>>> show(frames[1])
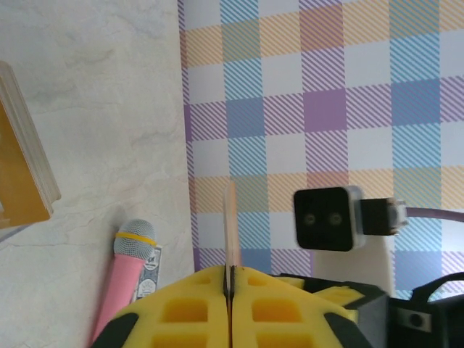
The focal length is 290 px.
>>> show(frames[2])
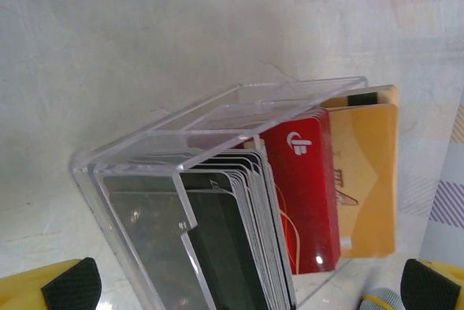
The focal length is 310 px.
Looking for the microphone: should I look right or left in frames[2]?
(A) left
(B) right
(B)
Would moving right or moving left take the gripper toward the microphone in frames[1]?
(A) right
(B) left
(B)
